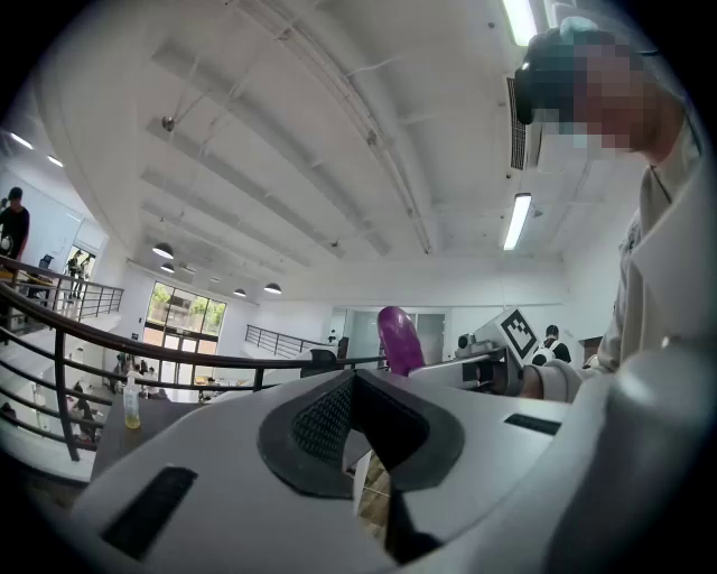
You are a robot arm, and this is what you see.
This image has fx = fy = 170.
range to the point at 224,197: 10.1 feet
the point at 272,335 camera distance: 19.3 feet
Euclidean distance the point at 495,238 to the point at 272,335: 23.8 feet
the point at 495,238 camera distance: 8.8 feet
